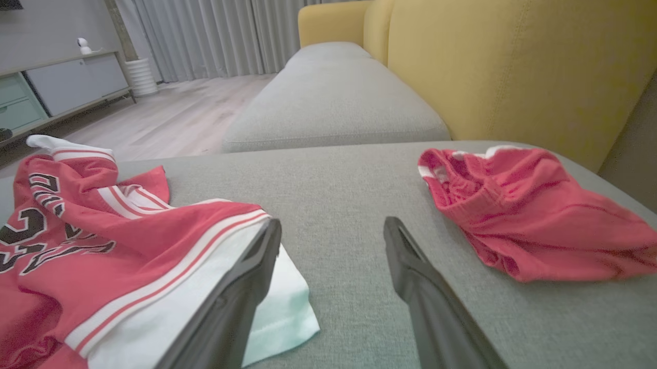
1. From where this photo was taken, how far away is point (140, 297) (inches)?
6.5 inches
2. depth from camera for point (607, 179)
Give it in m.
0.527 meters
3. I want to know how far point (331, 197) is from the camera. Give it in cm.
27.4 centimeters
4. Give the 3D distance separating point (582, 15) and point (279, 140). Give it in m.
0.564 meters
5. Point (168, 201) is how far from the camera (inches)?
11.0 inches
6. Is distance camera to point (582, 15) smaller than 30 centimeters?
no
